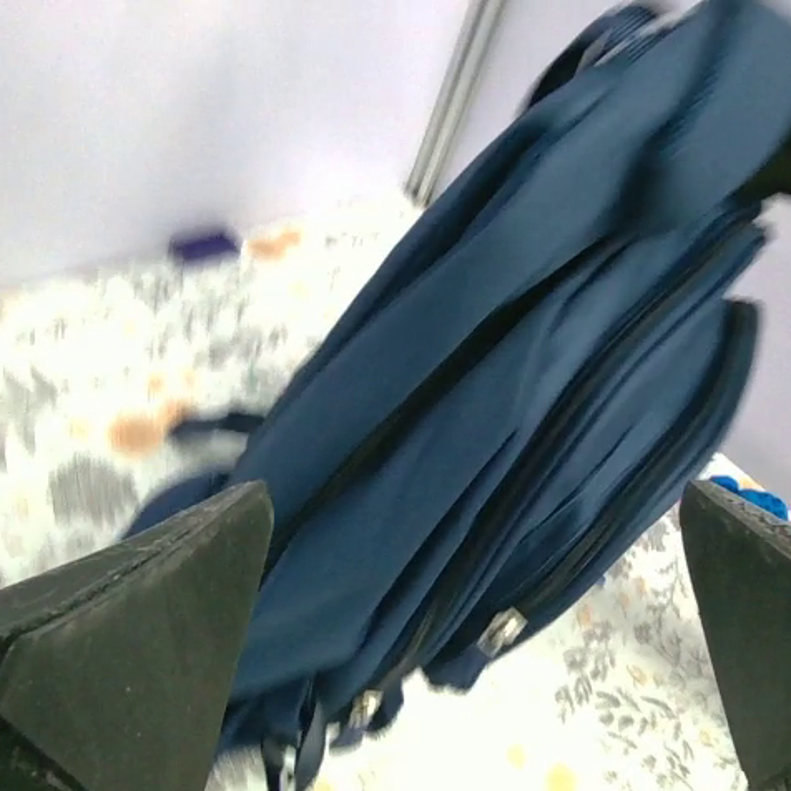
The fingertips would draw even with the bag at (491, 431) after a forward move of 4.3cm.
